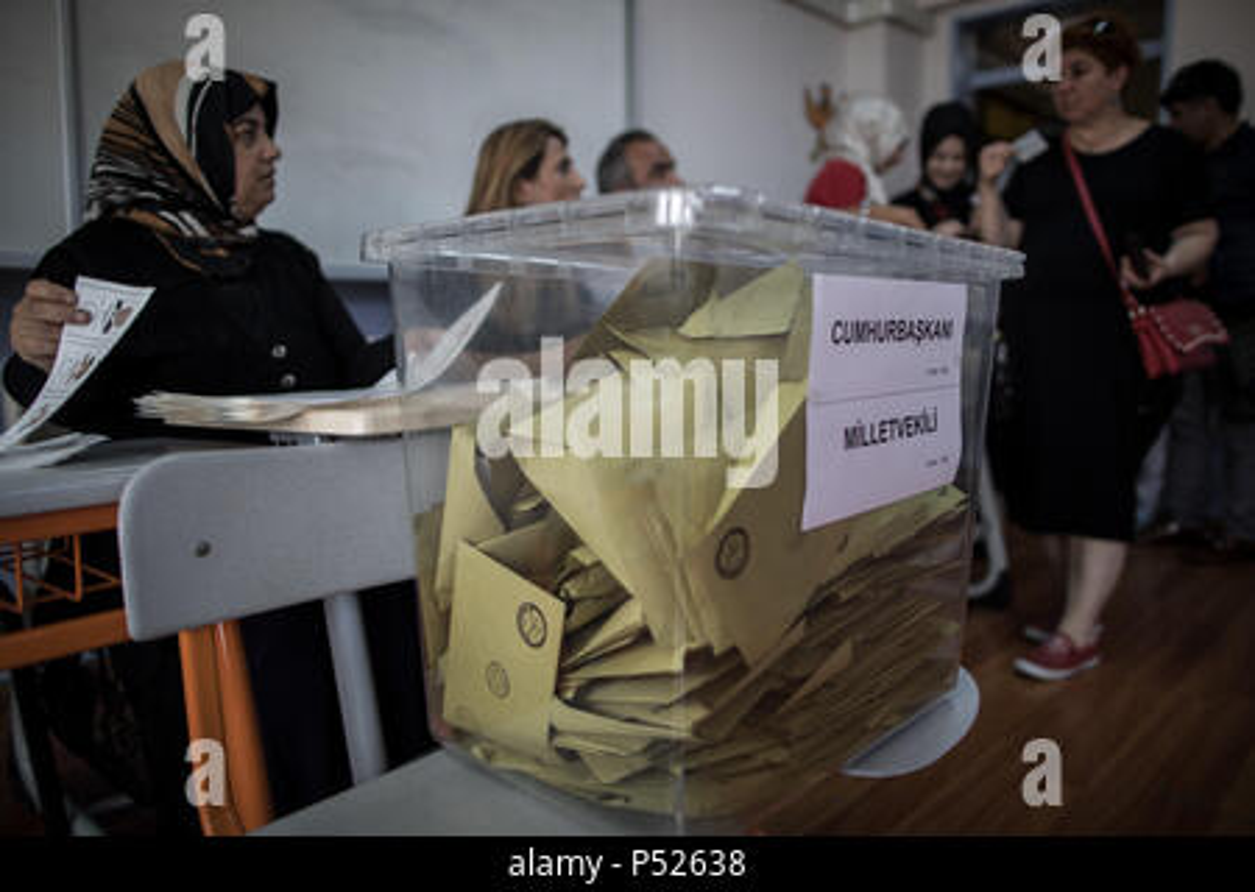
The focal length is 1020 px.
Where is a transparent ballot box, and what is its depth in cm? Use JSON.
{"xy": [693, 489], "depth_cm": 78.5}
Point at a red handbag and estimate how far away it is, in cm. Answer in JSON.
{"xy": [1161, 321], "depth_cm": 243.7}
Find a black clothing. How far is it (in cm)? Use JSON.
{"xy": [1089, 333], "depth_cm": 254.9}
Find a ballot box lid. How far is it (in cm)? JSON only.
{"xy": [693, 235], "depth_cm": 77.5}
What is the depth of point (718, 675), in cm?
81.1
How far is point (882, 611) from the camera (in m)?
0.919
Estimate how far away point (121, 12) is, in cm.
261.7
